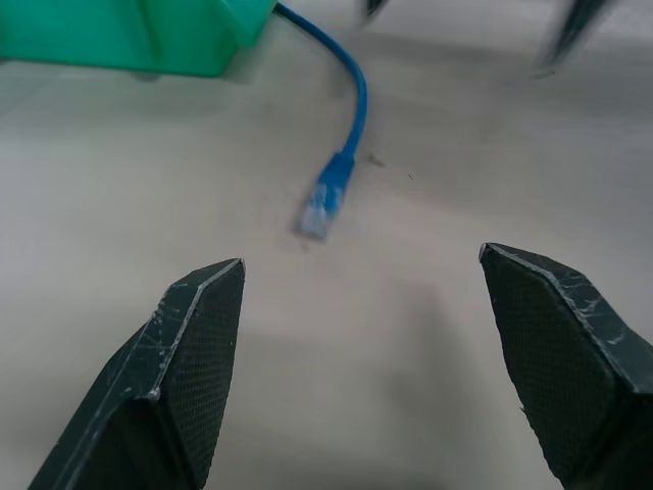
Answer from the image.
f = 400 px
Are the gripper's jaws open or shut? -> Open
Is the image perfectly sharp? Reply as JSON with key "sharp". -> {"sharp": false}
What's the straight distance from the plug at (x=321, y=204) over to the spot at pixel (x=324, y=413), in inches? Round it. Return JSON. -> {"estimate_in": 3}
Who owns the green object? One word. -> Unknown
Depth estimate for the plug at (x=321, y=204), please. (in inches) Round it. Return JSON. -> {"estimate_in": 6}
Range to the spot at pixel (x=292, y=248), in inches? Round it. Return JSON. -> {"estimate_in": 5}
